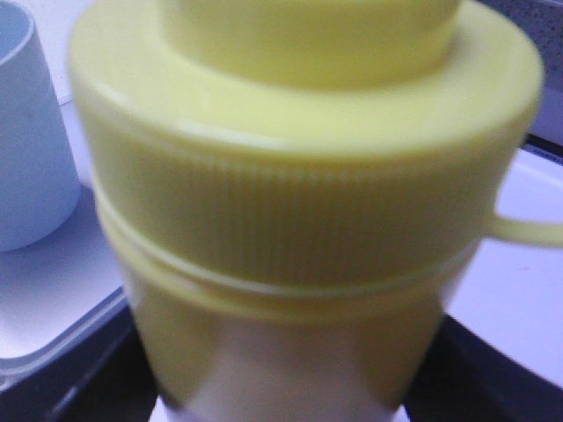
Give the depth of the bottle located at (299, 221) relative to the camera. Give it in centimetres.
5.7
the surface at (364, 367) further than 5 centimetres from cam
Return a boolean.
True
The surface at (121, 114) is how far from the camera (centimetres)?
9.0
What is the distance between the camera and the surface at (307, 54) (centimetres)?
8.8
